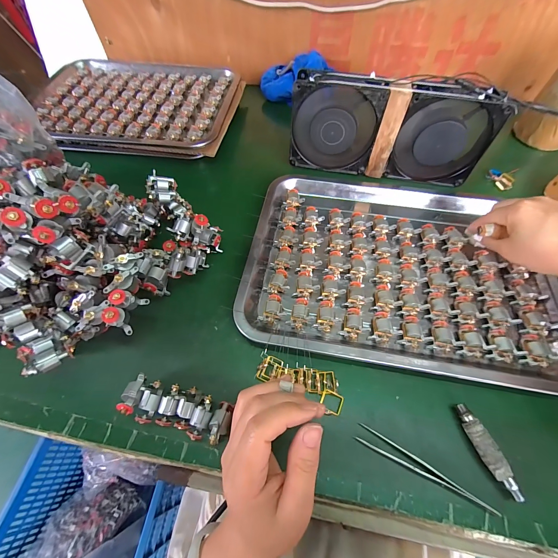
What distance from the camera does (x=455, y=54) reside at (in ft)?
1.648

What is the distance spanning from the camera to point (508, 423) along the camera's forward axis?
0.255 m

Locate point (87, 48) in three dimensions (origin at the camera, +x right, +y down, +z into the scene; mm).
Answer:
(-479, -577, 689)

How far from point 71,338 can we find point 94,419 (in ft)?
0.255

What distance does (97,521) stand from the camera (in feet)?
2.321

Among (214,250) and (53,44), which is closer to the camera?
(214,250)

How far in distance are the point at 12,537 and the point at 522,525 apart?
99.0 cm

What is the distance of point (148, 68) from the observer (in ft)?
1.782

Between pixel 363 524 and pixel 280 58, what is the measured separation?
719mm

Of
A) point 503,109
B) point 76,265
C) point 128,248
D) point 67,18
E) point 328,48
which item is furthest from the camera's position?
point 67,18

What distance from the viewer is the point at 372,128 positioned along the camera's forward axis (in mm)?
390

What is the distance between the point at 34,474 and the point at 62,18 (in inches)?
42.44

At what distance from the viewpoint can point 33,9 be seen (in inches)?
23.84

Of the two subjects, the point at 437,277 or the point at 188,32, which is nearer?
the point at 437,277

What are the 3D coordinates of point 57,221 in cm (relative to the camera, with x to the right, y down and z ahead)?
(-17.9, -4.7, 22.3)

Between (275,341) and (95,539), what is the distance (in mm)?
851

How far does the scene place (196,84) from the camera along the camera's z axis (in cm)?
51.1

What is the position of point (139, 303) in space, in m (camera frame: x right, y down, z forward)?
(-0.135, 0.024, 0.267)

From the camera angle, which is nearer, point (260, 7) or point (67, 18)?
point (260, 7)

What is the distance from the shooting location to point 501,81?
52.9 centimetres

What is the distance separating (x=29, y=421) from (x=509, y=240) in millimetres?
494

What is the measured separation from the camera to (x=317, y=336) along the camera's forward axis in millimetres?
306

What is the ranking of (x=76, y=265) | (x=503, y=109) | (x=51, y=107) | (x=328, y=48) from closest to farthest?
(x=76, y=265) → (x=503, y=109) → (x=51, y=107) → (x=328, y=48)
